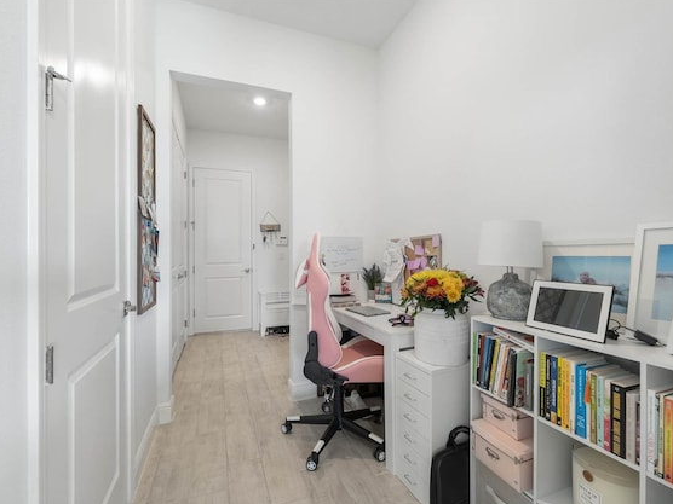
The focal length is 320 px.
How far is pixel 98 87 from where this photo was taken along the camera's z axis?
1.17 meters

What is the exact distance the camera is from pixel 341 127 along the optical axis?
2803mm

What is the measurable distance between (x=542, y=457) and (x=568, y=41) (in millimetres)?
1722

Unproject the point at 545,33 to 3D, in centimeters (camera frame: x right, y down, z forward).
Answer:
(98, -102, 150)

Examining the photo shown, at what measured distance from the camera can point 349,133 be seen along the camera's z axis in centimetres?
283

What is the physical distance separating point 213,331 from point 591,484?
4.29 meters

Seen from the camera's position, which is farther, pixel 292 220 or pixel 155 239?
pixel 292 220

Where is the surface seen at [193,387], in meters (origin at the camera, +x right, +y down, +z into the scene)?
(-1.25, 1.18, 2.78)

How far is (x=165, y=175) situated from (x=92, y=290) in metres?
1.36

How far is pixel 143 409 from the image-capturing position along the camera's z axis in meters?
1.86

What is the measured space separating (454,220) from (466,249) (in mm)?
214

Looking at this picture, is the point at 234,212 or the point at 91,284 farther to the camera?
the point at 234,212

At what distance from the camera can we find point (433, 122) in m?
2.23

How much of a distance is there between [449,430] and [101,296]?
1.64 metres

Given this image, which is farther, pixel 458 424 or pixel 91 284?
pixel 458 424

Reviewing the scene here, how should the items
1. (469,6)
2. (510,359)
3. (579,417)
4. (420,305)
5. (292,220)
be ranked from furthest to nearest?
1. (292,220)
2. (469,6)
3. (420,305)
4. (510,359)
5. (579,417)

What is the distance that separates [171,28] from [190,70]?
0.31 m

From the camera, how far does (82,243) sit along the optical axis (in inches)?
40.7

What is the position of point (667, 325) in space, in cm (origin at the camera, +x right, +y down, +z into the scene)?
(109, 24, 106)

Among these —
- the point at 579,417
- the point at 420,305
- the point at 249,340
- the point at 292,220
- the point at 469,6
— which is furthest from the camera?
the point at 249,340

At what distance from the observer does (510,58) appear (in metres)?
1.68

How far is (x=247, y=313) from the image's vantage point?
4652 millimetres

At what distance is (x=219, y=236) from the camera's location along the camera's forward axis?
455 centimetres
